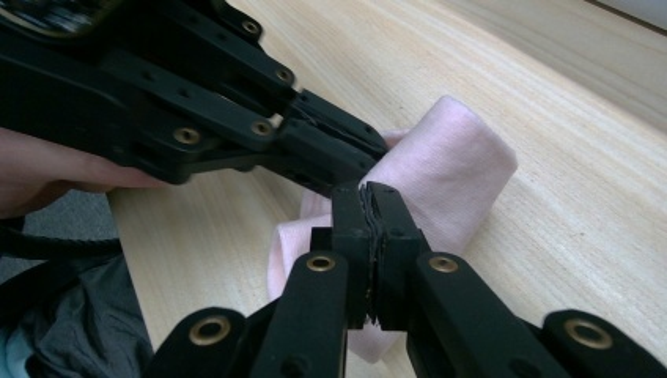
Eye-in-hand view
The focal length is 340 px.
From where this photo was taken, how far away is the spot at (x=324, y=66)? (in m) 0.193 m
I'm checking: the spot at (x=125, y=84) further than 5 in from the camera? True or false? false
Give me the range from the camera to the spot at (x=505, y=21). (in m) 0.174 m
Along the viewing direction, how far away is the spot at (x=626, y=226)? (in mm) 121 mm
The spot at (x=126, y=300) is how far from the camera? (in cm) 21.5 cm
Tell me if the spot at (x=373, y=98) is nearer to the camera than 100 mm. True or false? false
